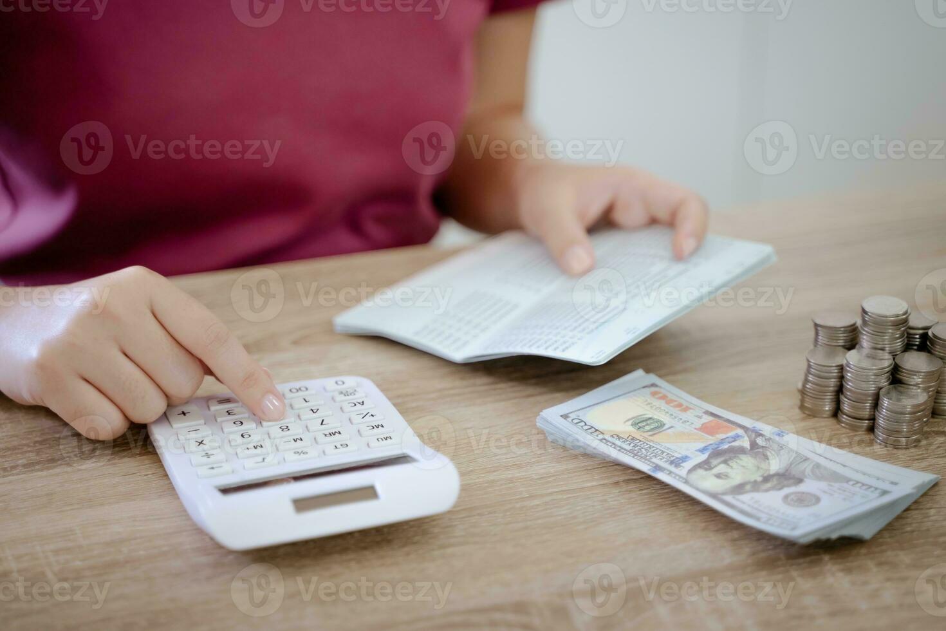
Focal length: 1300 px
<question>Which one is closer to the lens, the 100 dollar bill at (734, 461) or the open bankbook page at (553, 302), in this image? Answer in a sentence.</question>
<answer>The closer one is the 100 dollar bill.</answer>
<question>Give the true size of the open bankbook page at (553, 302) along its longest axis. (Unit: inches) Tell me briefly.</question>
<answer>Roughly 9 inches at its longest.</answer>
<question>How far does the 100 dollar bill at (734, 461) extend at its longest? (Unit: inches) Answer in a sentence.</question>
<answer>I make the 100 dollar bill at (734, 461) about 6 inches.</answer>
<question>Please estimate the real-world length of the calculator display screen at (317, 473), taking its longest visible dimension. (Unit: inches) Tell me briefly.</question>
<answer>Looks like 3 inches.</answer>
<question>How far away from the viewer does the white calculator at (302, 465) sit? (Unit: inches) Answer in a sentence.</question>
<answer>It's about 20 inches away.</answer>
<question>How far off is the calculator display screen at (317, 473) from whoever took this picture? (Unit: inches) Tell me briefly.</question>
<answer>20 inches or so.</answer>
